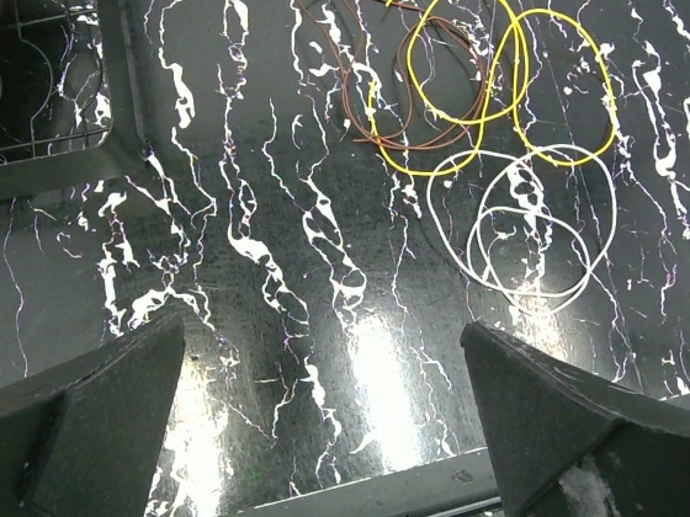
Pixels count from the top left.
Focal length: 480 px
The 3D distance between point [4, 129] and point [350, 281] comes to 27.1 centimeters.
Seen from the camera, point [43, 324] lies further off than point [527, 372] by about 21.1 centimeters.
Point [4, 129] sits 33.6 centimeters from the camera.
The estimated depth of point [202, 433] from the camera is 31.8 centimeters.
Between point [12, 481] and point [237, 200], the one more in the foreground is point [12, 481].
